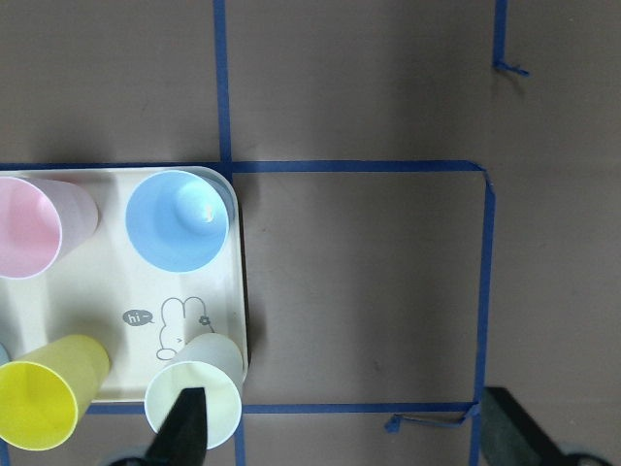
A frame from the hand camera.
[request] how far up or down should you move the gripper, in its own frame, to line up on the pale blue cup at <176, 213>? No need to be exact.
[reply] up: 5 cm
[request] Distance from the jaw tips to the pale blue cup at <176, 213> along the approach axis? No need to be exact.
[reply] 26 cm
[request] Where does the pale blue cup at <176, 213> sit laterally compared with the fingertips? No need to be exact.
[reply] left: 14 cm
